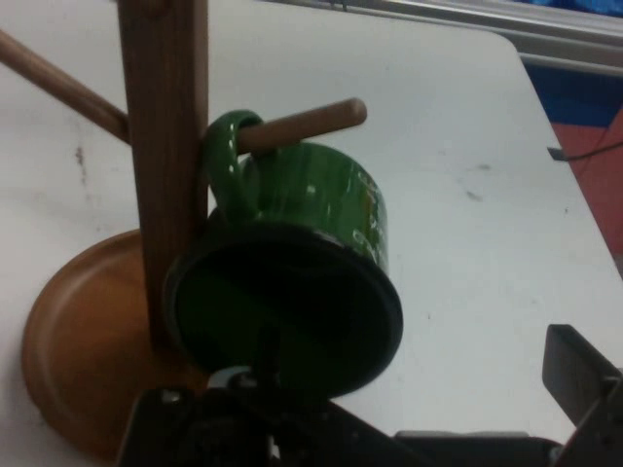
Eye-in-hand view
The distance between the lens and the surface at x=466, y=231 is 43 centimetres.
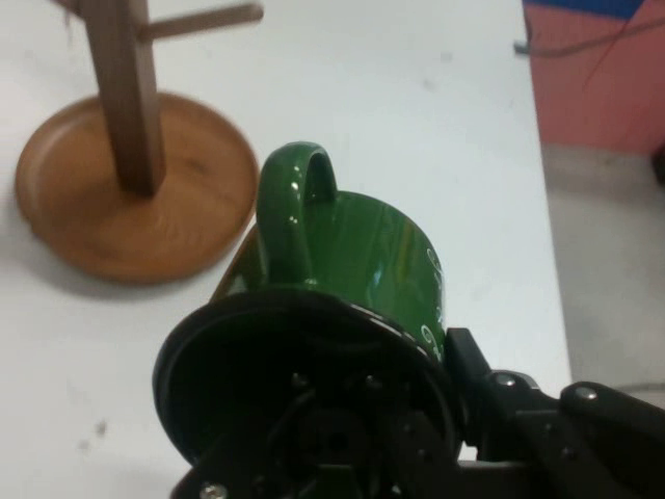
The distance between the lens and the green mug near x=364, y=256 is 16 centimetres.
